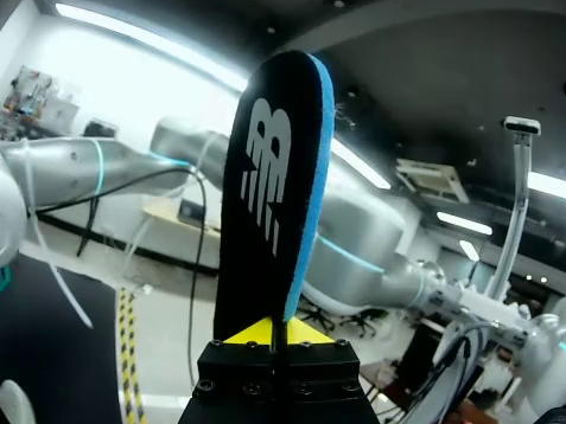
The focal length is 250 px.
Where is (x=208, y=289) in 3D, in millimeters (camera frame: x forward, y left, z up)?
(2891, 923, -952)

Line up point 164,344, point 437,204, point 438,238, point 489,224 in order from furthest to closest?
point 438,238
point 437,204
point 489,224
point 164,344

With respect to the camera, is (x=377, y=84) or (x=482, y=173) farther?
(x=482, y=173)

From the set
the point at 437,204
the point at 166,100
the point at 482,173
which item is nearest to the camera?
the point at 166,100

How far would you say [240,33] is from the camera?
8.210 ft

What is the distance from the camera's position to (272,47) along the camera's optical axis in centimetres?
265.6

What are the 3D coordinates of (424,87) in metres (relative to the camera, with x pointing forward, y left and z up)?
(2.415, -1.700, 1.535)

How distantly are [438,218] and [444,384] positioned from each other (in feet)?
18.003

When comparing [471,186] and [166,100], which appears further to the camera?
[471,186]

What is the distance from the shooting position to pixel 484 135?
2.437m

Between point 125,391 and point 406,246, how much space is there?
213.75 inches

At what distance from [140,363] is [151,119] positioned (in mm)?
2487

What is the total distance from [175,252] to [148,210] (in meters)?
0.911

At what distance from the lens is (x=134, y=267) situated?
8.200 ft

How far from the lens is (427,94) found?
2.487 metres

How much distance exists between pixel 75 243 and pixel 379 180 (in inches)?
187.82

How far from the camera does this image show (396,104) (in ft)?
10.023

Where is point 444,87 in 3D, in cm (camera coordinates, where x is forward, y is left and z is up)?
(219.8, -185.8, 147.2)

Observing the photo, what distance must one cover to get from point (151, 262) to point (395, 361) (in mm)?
2922

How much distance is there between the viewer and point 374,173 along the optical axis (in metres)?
4.106

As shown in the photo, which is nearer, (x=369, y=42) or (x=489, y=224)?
(x=369, y=42)

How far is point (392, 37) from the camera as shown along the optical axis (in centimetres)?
195.8

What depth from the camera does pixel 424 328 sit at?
0.856 meters
